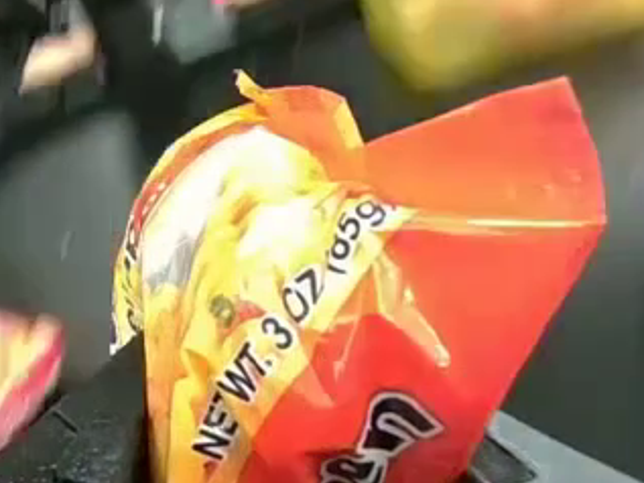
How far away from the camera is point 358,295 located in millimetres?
63

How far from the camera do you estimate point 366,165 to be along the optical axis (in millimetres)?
79

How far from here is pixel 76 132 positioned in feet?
1.555

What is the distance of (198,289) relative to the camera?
0.242 ft

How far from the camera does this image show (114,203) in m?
0.396

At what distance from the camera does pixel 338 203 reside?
69 mm

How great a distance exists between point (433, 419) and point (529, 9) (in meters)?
0.394

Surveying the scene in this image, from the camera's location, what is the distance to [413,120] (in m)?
0.407

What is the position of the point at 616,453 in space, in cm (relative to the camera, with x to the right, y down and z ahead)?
(9.6, 7.1, 24.0)

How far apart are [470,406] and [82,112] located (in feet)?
1.596

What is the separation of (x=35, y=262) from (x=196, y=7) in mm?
259

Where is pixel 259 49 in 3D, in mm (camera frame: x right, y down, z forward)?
(-50, -148, 513)

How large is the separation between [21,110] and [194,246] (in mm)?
474

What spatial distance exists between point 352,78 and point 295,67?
0.048 m

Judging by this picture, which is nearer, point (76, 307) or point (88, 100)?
point (76, 307)

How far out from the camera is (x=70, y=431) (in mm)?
66

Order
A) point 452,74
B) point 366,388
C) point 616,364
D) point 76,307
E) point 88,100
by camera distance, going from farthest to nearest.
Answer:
point 88,100, point 452,74, point 76,307, point 616,364, point 366,388

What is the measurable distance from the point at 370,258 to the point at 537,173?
0.020 meters

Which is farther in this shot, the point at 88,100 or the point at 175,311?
the point at 88,100

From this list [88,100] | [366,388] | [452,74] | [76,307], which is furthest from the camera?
[88,100]

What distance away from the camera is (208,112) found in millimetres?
457

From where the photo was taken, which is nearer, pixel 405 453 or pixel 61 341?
pixel 405 453

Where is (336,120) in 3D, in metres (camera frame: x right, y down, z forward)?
(0.001, -0.016, 0.091)
